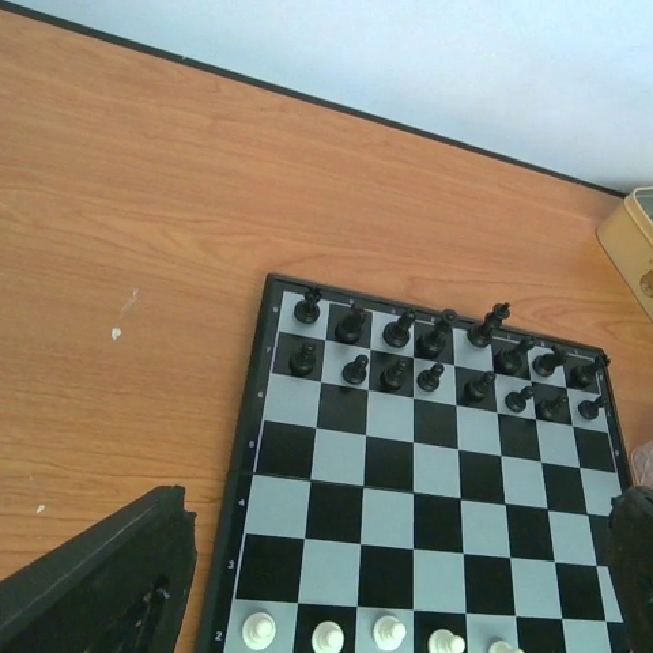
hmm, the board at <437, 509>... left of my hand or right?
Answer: Right.
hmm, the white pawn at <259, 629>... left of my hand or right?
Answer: Left.
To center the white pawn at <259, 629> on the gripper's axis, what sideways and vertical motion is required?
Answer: 6.8 cm left; 16.5 cm down.
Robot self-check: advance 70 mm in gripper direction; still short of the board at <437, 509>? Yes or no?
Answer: Yes.
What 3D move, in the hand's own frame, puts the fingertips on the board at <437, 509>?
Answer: 2.2 cm right; 16.3 cm down; 17.5 cm forward.
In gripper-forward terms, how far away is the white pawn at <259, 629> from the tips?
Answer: 9.6 cm.
